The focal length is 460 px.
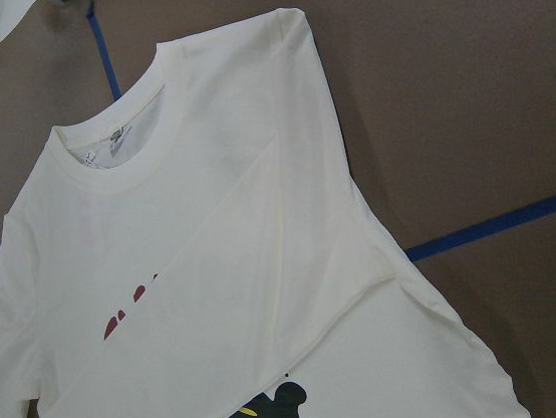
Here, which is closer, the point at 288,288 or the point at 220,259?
the point at 288,288

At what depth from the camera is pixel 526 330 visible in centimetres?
29.8

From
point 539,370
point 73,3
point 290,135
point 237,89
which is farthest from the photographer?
point 73,3

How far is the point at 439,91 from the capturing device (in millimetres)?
320

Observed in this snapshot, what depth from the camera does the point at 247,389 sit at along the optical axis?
0.398m

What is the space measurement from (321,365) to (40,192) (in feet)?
1.219

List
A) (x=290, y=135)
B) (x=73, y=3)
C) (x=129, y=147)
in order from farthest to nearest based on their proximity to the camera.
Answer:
1. (x=73, y=3)
2. (x=129, y=147)
3. (x=290, y=135)

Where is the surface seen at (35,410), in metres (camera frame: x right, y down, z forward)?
(-0.279, 0.231, 0.543)

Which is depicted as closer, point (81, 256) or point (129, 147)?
point (129, 147)

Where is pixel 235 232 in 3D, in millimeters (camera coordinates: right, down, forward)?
(-37, 20, 404)

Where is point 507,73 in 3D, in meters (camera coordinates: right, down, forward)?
(0.150, -0.089, 0.299)

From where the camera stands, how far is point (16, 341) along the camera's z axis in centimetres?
55.2

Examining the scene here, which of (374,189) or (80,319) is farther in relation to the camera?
(80,319)

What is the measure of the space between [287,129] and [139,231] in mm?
187

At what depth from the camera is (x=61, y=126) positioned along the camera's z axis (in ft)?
1.671

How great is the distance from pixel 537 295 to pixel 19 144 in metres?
0.547

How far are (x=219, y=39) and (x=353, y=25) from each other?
0.409 feet

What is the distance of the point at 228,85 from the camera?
1.327ft

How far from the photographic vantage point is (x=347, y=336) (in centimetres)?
35.5

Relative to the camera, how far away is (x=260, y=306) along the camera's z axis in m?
0.391

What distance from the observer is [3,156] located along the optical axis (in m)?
0.561

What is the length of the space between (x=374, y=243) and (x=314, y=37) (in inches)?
6.63

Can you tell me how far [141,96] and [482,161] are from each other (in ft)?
1.038
